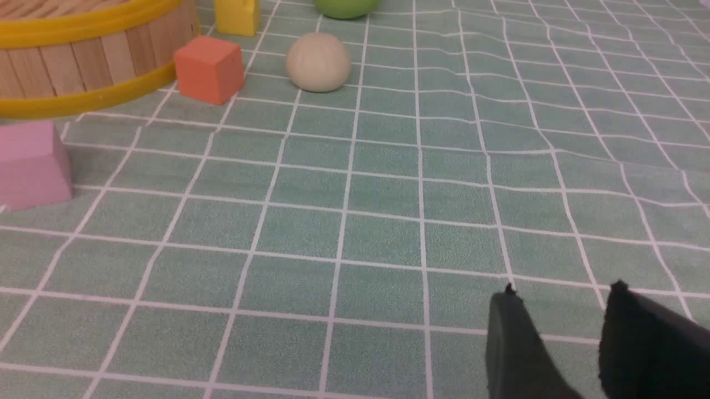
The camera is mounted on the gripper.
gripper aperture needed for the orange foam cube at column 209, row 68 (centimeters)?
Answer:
~5.2 cm
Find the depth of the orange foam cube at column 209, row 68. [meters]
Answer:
~0.375 m
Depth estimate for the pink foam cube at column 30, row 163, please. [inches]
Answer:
~11.1 in
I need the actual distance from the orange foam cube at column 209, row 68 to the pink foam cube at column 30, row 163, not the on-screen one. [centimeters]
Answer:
~14.2 cm
